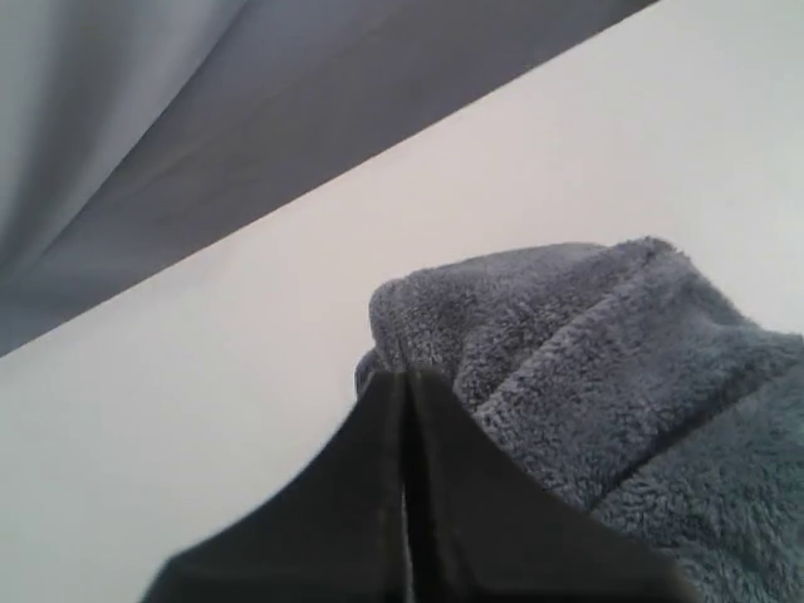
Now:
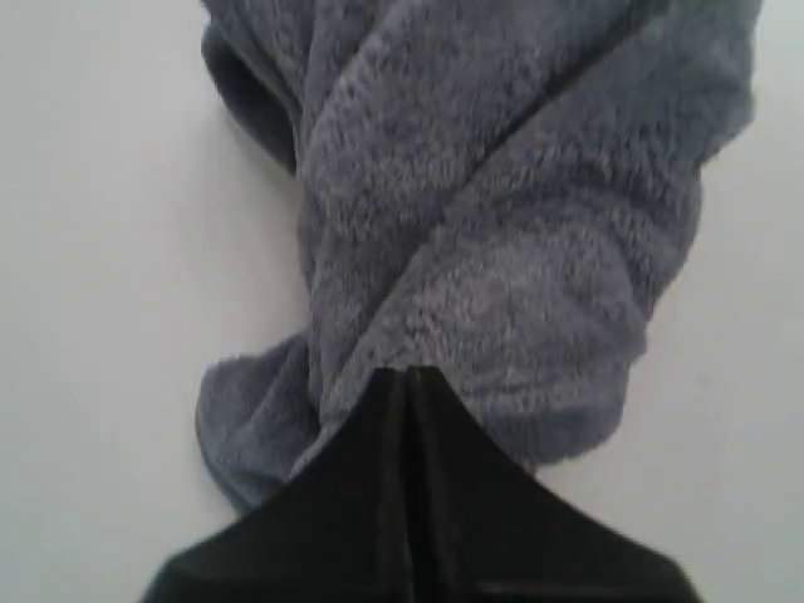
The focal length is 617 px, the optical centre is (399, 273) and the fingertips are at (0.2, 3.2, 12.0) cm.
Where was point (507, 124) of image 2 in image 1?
[622, 468]
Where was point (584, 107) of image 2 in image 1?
[690, 463]
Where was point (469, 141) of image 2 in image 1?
[588, 478]
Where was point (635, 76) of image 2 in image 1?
[734, 442]
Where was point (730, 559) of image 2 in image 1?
out of view
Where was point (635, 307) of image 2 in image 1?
out of view
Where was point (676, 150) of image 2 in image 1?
[779, 516]
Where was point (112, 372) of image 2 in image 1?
out of view
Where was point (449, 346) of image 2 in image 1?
out of view
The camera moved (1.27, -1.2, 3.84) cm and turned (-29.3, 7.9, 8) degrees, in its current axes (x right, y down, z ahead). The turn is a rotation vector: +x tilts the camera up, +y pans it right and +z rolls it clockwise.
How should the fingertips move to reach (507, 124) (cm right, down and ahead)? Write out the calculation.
Match in image 1: (622, 468)
Lens distortion: small, but there's too little parallax to triangulate reliably
Estimated depth: about 16.5 cm
Right of the camera = (x - centre x) * depth / focal length = (507 - 399) * 16.5 / 617 = 2.9 cm
Down from the camera = (y - centre y) * depth / focal length = (124 - 273) * 16.5 / 617 = -4.0 cm
From the fingertips = (right, down, depth) - fingertips = (2.9, -4.0, 16.5) - (0.2, 3.2, 12.0) = (2.7, -7.2, 4.5) cm
Between the fingers? no
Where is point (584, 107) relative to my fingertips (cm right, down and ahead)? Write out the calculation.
Match in image 1: (690, 463)
Lens distortion: small
With the camera's turn undone = (690, 463) rotated by (29.3, -7.9, -8) degrees = (589, 104)
Shift in x = 589 - 584 = 5 px, too small to triangulate
Estimated depth: about 16.1 cm
Right of the camera = (x - centre x) * depth / focal length = (584 - 399) * 16.1 / 617 = 4.8 cm
Down from the camera = (y - centre y) * depth / focal length = (107 - 273) * 16.1 / 617 = -4.3 cm
From the fingertips = (right, down, depth) - fingertips = (4.8, -4.3, 16.1) - (0.2, 3.2, 12.0) = (4.6, -7.5, 4.1) cm
Between the fingers? no
